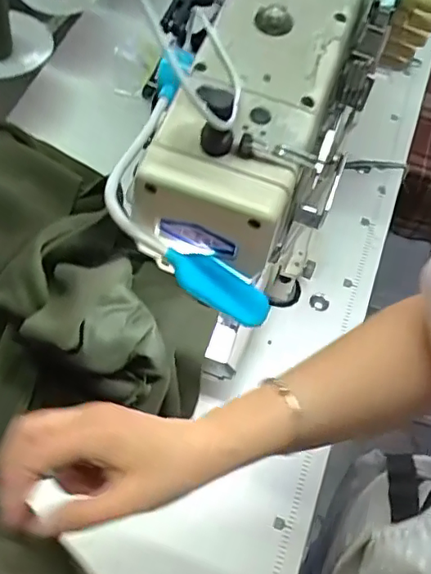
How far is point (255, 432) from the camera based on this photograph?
36.4cm

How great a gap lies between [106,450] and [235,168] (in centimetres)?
18.6

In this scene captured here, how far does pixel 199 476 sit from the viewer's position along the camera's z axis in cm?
34.6

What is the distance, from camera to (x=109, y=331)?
47.2 cm

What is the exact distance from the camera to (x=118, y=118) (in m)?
0.803

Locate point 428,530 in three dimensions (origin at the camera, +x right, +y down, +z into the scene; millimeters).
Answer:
(102, 117, 267)

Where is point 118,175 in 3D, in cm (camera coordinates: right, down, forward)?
(-6.8, -7.8, 39.8)

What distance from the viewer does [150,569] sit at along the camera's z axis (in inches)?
20.63

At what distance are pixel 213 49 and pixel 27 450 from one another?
0.281 m

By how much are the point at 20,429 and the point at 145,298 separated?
0.718 feet

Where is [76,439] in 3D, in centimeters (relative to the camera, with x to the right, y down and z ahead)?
(-8.3, 9.1, 33.4)

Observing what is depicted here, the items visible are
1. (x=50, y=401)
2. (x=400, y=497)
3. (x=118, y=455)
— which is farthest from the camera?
(x=50, y=401)

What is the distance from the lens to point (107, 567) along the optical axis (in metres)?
0.516

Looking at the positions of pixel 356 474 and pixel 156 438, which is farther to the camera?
pixel 356 474

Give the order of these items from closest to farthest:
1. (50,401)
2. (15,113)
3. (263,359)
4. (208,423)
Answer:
1. (208,423)
2. (50,401)
3. (263,359)
4. (15,113)

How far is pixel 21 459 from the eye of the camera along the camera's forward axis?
33.4 cm

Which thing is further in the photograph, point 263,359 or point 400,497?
point 263,359

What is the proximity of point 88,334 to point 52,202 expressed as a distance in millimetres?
203

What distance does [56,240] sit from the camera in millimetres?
514

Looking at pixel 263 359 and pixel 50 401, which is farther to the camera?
pixel 263 359

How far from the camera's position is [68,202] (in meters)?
0.612

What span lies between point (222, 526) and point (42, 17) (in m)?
0.649

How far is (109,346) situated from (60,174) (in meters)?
0.241
